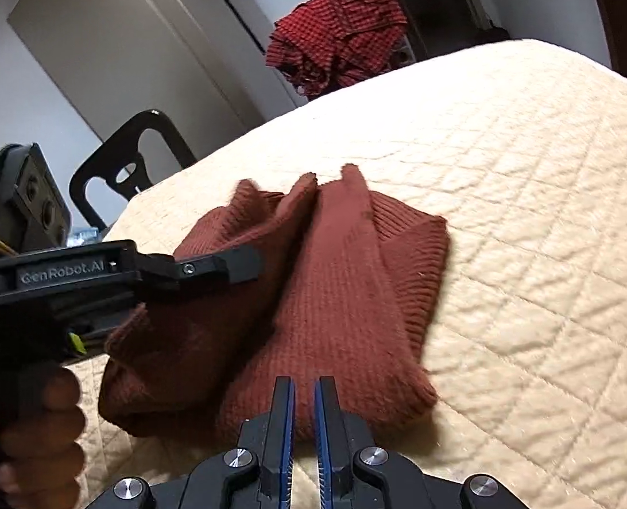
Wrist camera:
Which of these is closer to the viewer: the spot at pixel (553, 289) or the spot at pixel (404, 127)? the spot at pixel (553, 289)
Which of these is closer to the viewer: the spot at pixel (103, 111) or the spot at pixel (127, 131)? the spot at pixel (127, 131)
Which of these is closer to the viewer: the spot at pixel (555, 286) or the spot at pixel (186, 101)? the spot at pixel (555, 286)
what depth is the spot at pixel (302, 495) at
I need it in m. 0.124 m
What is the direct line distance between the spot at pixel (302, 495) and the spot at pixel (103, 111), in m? 1.512 m
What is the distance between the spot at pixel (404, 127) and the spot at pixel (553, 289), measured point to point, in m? 0.245 m
